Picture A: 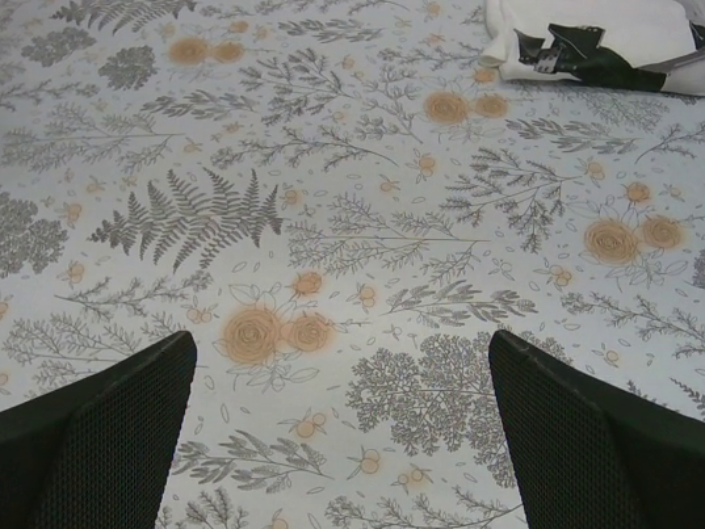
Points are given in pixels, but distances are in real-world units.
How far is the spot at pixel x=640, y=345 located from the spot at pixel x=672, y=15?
about 32 cm

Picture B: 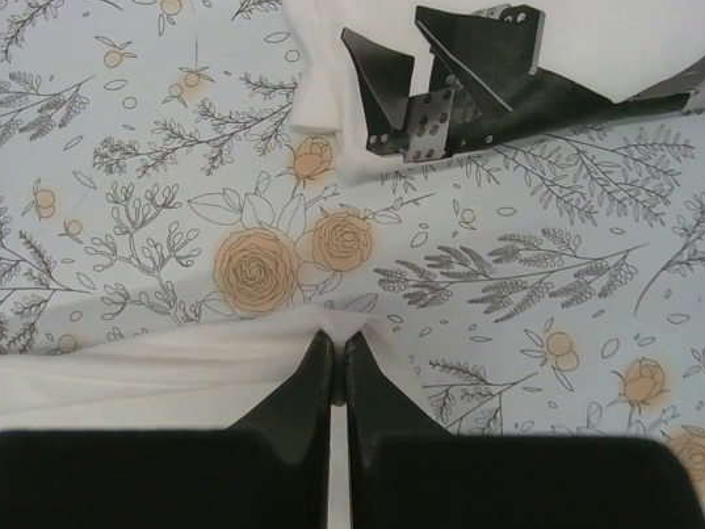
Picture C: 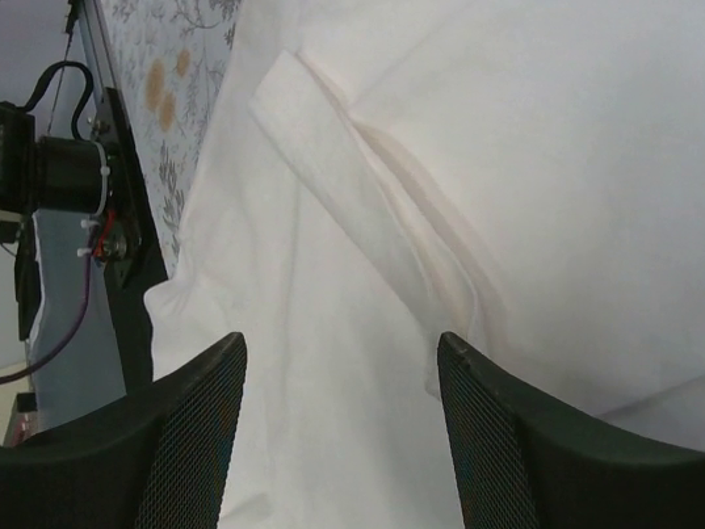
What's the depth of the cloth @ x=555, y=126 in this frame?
about 15 cm

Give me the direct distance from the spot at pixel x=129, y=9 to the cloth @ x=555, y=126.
about 45 cm

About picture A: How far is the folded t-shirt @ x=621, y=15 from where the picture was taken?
about 47 cm

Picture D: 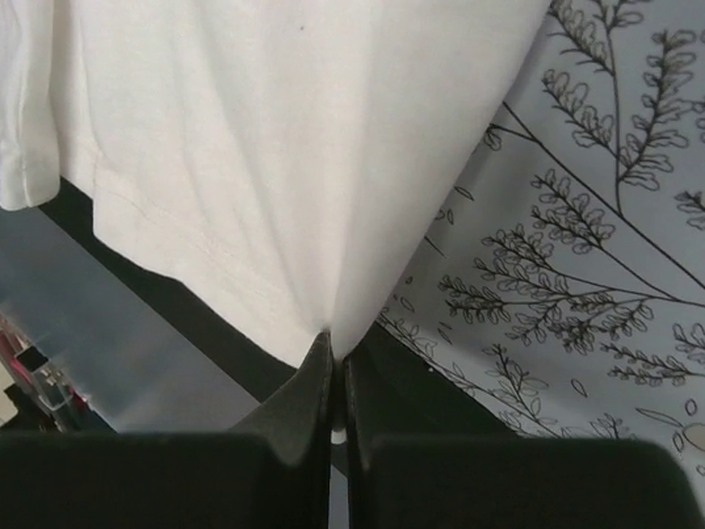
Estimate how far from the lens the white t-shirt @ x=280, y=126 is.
about 12 cm

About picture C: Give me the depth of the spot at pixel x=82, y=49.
about 60 cm

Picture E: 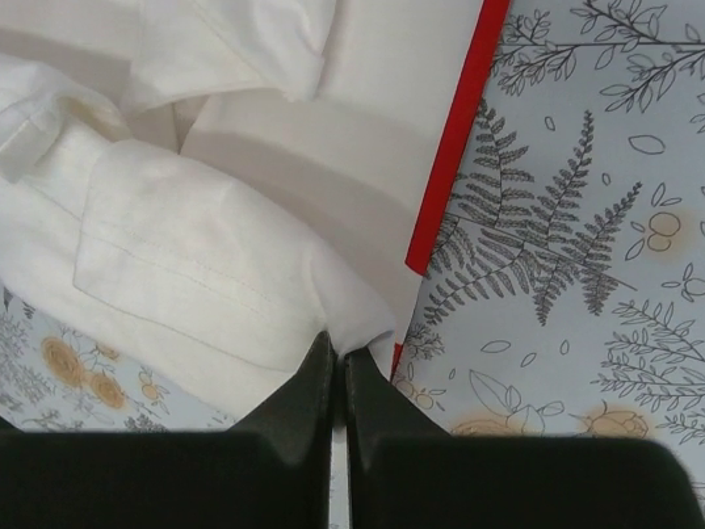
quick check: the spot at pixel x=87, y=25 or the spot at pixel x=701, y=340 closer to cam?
the spot at pixel x=701, y=340

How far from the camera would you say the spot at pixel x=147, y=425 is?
about 34 cm

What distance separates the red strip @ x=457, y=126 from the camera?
about 17 cm

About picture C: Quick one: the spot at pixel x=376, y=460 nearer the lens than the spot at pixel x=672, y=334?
no

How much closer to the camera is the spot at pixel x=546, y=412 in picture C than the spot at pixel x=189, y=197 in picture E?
7 cm

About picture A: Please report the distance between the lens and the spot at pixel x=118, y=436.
about 10 cm

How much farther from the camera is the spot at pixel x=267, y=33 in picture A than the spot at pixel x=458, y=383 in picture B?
30 cm

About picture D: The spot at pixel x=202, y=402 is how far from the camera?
about 33 cm

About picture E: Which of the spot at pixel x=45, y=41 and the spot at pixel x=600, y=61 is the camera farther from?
the spot at pixel x=45, y=41

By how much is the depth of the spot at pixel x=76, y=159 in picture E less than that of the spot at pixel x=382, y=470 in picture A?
14 cm

